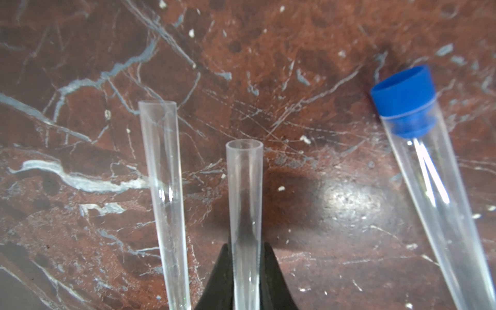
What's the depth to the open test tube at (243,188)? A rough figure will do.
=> The estimated depth of the open test tube at (243,188) from the camera is 4 in.
